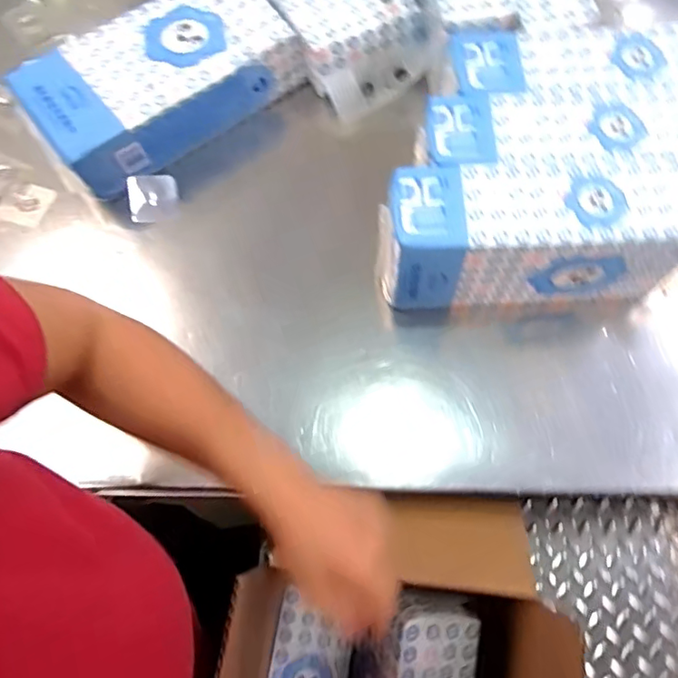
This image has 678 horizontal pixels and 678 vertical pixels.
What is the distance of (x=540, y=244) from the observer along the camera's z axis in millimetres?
478

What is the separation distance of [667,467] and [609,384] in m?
0.105

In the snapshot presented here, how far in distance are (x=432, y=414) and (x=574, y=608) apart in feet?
1.434

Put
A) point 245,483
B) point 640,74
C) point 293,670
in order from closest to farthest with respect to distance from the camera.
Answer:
point 245,483 < point 640,74 < point 293,670

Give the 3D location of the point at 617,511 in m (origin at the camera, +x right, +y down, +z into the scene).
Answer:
(0.443, 0.274, 0.825)

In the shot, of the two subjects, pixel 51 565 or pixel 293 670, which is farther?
pixel 293 670

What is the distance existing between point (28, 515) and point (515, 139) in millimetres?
487

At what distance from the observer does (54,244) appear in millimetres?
710

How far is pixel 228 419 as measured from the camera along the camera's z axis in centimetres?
42.5

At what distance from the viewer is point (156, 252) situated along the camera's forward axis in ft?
2.278

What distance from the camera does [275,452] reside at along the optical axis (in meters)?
0.425

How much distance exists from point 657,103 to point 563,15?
0.153m

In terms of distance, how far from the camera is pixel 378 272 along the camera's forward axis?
25.49 inches

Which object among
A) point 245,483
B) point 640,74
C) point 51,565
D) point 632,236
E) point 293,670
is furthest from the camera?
point 293,670

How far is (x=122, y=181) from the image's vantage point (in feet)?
2.291

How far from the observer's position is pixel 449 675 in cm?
57.6

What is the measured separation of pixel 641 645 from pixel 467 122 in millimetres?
785

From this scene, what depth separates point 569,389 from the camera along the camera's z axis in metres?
0.599

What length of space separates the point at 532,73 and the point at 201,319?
1.515 ft

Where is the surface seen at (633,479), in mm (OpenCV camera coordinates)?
(311, 148, 543)

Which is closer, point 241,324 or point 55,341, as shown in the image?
point 55,341

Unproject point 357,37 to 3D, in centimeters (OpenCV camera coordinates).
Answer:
(2.4, -38.8, 67.9)

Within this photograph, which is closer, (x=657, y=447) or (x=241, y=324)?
(x=657, y=447)
